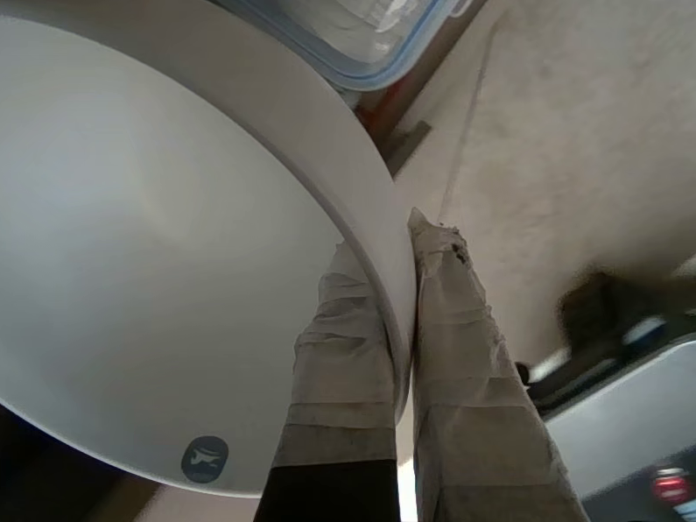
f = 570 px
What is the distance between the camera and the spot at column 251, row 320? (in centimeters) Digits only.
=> 16.6
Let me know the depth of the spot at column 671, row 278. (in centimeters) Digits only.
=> 66.1
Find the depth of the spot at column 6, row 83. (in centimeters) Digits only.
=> 11.7
